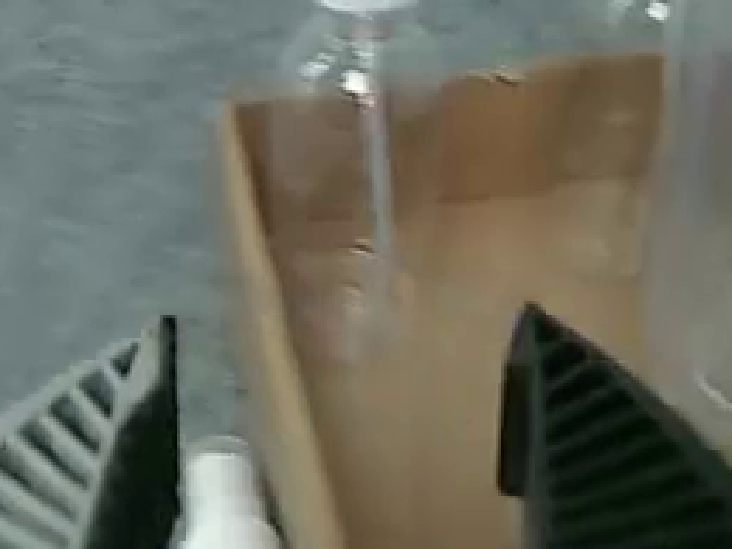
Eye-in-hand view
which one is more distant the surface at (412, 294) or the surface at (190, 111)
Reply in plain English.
Of the surface at (412, 294) and the surface at (190, 111), the more remote from the camera is the surface at (190, 111).
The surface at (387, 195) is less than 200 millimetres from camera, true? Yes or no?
no
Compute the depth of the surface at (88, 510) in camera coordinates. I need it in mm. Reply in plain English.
In this image, the depth of the surface at (88, 510) is roughly 98 millimetres.
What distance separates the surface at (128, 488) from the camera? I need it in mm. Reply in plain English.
In this image, the depth of the surface at (128, 488) is roughly 107 millimetres.
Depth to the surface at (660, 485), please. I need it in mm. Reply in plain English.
From the viewpoint of this photo, the surface at (660, 485) is 102 millimetres away.
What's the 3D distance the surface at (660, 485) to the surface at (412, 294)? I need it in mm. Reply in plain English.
The distance from the surface at (660, 485) to the surface at (412, 294) is 299 millimetres.
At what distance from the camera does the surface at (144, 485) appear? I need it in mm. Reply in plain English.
The distance between the lens and the surface at (144, 485) is 112 millimetres.
